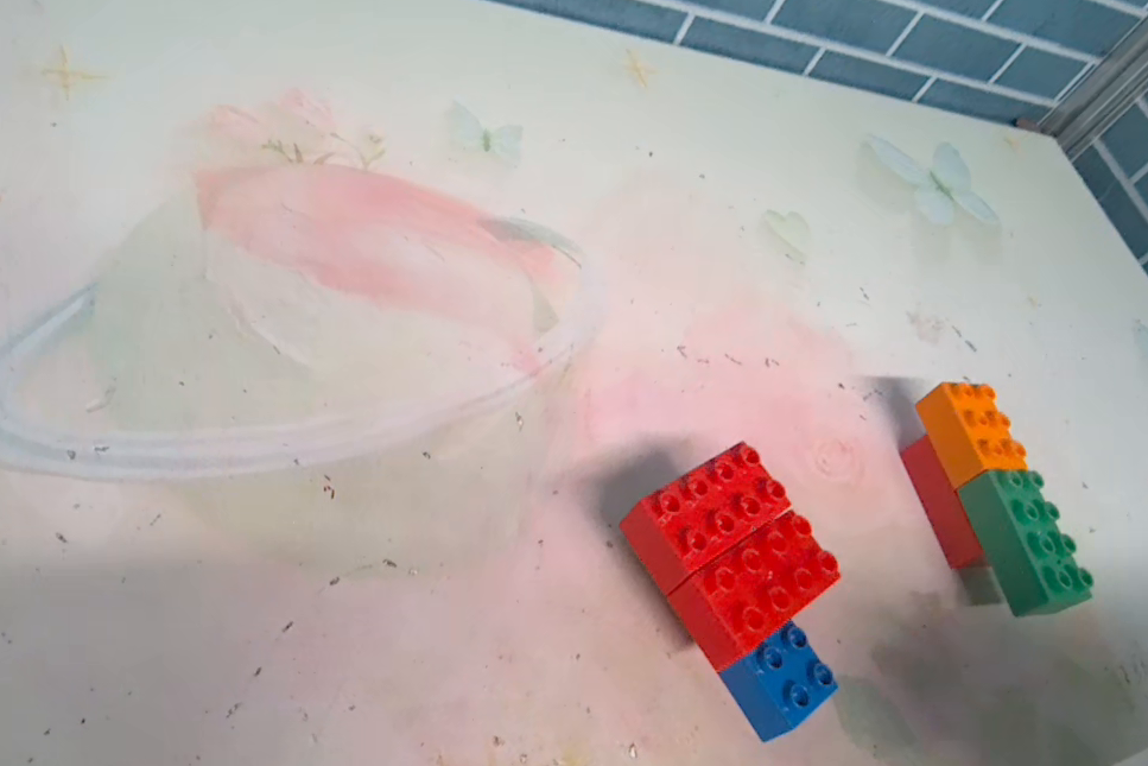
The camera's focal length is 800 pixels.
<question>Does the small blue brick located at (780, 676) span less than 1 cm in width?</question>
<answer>nope</answer>
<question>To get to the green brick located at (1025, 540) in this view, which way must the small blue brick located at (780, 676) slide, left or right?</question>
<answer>right</answer>
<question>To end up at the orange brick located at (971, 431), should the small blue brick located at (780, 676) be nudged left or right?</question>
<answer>right</answer>
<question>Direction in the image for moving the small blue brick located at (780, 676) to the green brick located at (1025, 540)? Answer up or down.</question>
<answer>up</answer>
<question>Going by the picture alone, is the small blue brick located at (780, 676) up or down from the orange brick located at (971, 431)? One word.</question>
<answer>down</answer>
